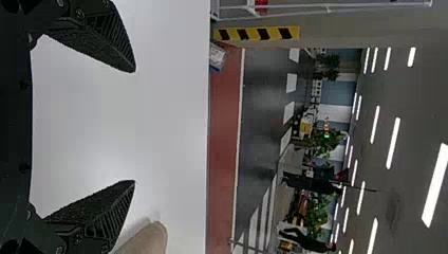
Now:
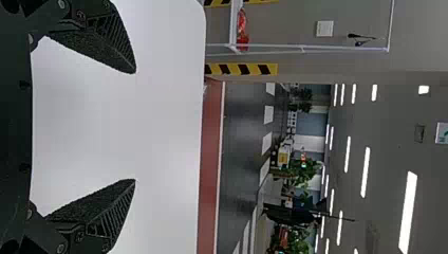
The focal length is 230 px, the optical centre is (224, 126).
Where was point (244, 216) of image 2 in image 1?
[264, 183]
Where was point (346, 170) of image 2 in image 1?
[371, 141]
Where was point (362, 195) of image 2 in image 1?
[388, 166]
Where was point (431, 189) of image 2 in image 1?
out of view
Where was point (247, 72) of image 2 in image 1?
[267, 37]
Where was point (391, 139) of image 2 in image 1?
[426, 108]
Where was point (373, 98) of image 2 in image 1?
[409, 64]
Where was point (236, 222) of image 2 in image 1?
[255, 189]
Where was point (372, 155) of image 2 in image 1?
[402, 126]
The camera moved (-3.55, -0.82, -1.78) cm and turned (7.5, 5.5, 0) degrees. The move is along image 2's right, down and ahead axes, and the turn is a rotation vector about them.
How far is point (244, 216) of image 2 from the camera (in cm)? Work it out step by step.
Match in image 1: (264, 183)
Lens distortion: small
With the camera's turn undone = (264, 183) rotated by (-7.5, -5.5, 0) degrees = (243, 215)
Parallax in x = 243 - 244 = -1 px, too small to triangulate
Estimated depth ≈ 500.3 cm
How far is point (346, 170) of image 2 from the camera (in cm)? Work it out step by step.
Match in image 1: (371, 141)
Lens distortion: small
With the camera's turn undone = (371, 141) rotated by (-7.5, -5.5, 0) degrees = (344, 170)
Parallax in x = 344 - 346 = -2 px, too small to triangulate
Estimated depth ≈ 782.4 cm
